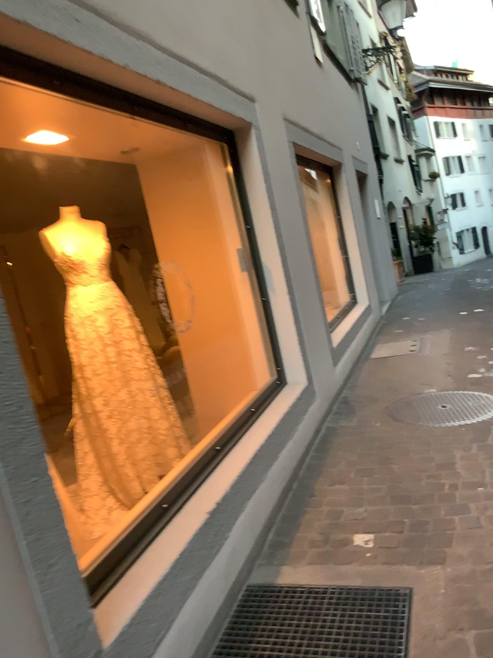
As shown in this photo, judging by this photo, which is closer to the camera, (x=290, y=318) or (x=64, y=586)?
(x=64, y=586)

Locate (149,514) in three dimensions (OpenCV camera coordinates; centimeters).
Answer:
(-36, 73, 206)

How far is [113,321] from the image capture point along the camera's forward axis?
3.19 metres

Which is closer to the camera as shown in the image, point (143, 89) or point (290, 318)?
point (143, 89)

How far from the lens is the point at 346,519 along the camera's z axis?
8.31 ft

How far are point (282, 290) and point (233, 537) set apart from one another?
1756mm

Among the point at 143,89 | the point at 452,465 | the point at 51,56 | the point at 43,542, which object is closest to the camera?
the point at 43,542

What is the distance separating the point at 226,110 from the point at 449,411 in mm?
2319

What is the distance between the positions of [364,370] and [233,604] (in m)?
3.17

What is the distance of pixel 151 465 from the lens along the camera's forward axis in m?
3.20

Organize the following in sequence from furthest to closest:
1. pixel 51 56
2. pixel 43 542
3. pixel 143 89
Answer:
pixel 143 89 → pixel 51 56 → pixel 43 542

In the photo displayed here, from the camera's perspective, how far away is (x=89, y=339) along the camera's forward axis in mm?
3156

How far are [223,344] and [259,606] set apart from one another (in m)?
1.89

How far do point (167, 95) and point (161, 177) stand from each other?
124 centimetres

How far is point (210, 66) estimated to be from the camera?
9.49ft

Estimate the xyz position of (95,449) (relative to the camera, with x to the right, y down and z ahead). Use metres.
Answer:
(-0.90, 0.77, 3.26)

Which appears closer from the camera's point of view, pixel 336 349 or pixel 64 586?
pixel 64 586

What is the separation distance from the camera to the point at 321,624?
190 centimetres

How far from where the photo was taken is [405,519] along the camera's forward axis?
2.41m

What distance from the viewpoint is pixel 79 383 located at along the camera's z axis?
3.20m

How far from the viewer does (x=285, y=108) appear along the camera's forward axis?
427cm

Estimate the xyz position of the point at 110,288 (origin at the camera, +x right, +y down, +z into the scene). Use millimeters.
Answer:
(-796, -200, 3211)

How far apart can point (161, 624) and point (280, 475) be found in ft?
4.11
